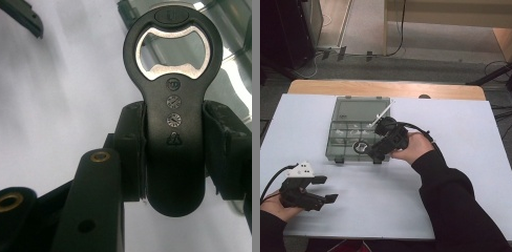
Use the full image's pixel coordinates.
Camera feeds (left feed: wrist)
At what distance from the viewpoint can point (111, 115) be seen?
0.199 m

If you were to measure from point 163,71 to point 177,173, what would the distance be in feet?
0.139

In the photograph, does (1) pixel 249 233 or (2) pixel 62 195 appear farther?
(1) pixel 249 233

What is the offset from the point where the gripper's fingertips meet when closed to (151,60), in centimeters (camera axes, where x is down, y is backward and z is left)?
(-6.2, -8.3, 0.2)

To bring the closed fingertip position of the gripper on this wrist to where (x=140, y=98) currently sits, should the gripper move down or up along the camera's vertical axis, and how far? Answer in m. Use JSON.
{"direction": "up", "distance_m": 0.030}

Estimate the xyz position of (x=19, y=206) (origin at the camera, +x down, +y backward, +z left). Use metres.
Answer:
(0.019, -0.058, 0.025)

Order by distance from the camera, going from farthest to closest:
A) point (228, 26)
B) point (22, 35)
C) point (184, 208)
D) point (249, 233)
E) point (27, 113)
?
point (22, 35)
point (27, 113)
point (228, 26)
point (249, 233)
point (184, 208)

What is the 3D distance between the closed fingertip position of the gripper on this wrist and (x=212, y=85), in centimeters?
8.3

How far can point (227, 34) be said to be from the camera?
0.173 metres

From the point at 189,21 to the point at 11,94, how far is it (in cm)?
20.9

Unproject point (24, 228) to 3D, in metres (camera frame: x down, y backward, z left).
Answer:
(0.022, -0.053, 0.022)

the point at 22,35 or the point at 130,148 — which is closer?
the point at 130,148

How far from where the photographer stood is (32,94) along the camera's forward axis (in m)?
0.236

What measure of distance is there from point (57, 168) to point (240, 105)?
162 millimetres

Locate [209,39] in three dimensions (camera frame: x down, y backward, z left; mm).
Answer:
(-35, -88, -34)

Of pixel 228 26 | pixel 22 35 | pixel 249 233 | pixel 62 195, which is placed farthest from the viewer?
pixel 22 35

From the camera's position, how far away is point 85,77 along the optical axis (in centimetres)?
21.6

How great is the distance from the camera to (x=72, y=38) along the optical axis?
0.229 metres

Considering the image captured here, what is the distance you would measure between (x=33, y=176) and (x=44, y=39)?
13.6cm

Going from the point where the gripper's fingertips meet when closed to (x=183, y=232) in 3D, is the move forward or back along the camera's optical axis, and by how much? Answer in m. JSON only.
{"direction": "forward", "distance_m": 0.052}

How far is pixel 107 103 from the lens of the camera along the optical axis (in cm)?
20.2

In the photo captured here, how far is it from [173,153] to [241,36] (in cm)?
13.4

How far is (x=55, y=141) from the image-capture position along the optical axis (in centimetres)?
21.6

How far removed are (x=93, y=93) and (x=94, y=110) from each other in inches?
0.67

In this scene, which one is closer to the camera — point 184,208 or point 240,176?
point 240,176

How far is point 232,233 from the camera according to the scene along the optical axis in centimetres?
15.0

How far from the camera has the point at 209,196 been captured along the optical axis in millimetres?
160
